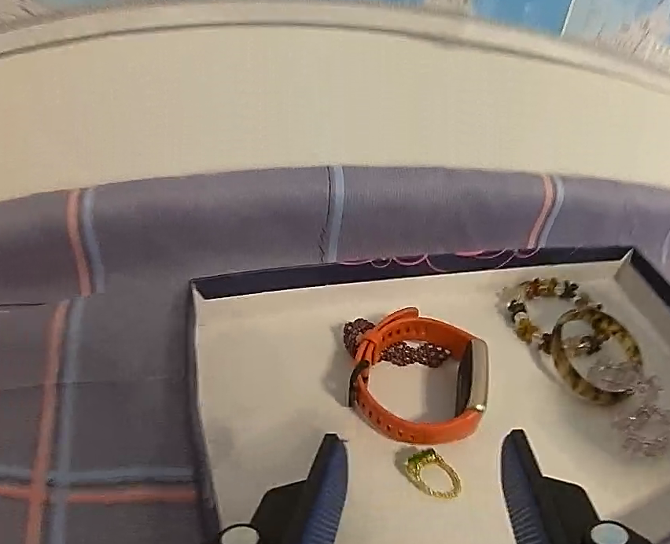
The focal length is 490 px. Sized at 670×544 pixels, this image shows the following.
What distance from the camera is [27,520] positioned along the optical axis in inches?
5.98

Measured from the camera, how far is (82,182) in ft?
0.936

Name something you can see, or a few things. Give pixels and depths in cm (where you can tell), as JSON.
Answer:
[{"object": "orange watch", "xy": [420, 382], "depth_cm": 23.0}, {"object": "gold ring", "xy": [429, 476]}, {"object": "white tray", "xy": [278, 413], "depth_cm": 21.0}]

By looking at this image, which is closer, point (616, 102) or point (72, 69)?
point (72, 69)

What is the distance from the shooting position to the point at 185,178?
11.64 inches

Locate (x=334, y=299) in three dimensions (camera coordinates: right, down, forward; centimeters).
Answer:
(0.0, 1.5, 25.9)

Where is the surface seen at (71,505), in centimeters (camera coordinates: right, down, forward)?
(-11.5, 9.1, 16.3)

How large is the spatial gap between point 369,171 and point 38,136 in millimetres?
223

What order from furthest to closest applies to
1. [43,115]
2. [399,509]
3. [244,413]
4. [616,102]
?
[616,102] → [43,115] → [244,413] → [399,509]

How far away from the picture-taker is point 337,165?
0.319 meters

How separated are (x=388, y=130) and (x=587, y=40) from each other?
16.4 centimetres

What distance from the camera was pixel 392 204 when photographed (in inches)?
12.59

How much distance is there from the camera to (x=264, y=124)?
0.968 feet

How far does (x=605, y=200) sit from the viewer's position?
1.174 ft

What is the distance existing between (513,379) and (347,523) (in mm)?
118

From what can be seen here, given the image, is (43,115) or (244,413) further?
(43,115)

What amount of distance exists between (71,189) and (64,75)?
2.97 inches

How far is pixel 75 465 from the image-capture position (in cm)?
17.9
